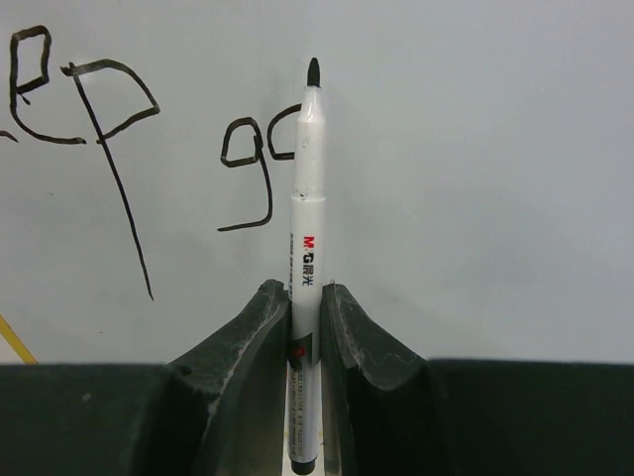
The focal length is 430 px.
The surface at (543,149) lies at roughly 14.6 centimetres from the camera.
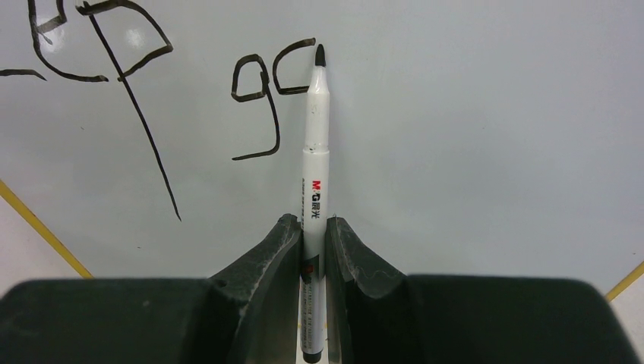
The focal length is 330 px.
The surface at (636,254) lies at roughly 19.0 centimetres from the camera.
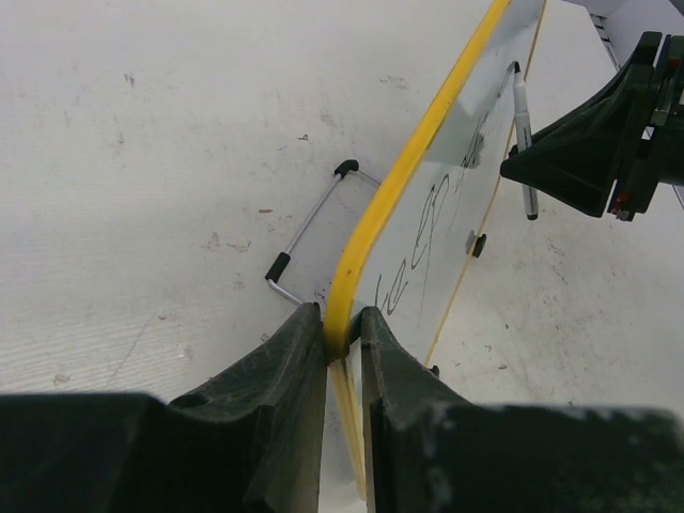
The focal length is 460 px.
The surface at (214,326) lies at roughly 34.9 centimetres from the camera.
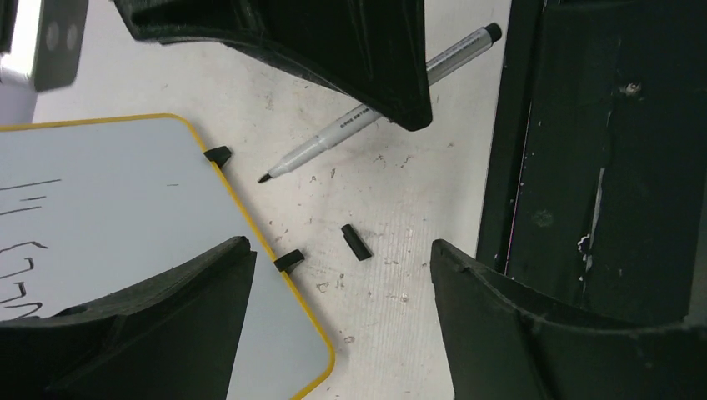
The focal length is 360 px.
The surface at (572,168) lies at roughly 31.6 centimetres from the camera.
